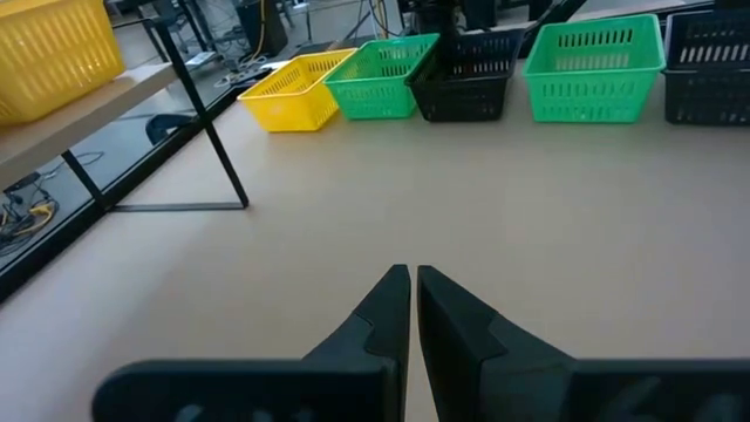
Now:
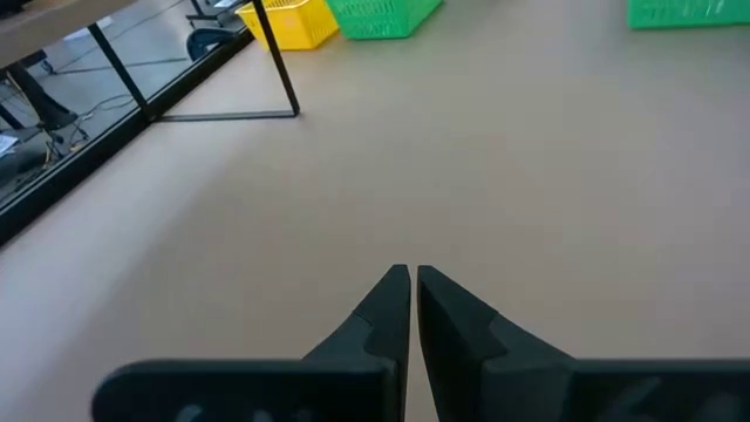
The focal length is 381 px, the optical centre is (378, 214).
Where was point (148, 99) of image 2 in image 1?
[103, 189]
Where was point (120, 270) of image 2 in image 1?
[56, 383]
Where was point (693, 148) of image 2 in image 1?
[579, 247]
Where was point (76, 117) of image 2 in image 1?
[38, 177]
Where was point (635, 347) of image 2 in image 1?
out of view
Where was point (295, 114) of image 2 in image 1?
[244, 205]
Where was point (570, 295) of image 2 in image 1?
hidden
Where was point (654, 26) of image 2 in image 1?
[557, 122]
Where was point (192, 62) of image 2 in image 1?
[153, 146]
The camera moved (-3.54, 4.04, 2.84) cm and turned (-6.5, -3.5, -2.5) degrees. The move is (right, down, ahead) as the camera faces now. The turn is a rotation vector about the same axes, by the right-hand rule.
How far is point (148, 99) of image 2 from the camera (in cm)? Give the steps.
Same point in image 1: (103, 189)
Lens distortion: small
With the camera's turn undone = (103, 189) rotated by (6.5, 3.5, 2.5) degrees = (135, 136)
Parallax in y = 136 - 99 = 37 px
Pixels from centre = 136 - 214 = -78 px
Depth = (focal length * move down - pixels from centre * move ahead) / parallax = (381 * 4.04 - (-78) * 2.84) / 37 = (1539.24 - (-221.52)) / 37 = 1760.76 / 37 = 47.6 cm
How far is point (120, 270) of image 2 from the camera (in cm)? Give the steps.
Same point in image 1: (56, 383)
Lens distortion: small
With the camera's turn undone = (56, 383) rotated by (6.5, 3.5, 2.5) degrees = (100, 315)
Parallax in y = 315 - 270 = 45 px
Pixels from centre = 315 - 214 = 101 px
Depth = (focal length * move down - pixels from centre * move ahead) / parallax = (381 * 4.04 - 101 * 2.84) / 45 = (1539.24 - 286.84) / 45 = 1252.4 / 45 = 27.8 cm
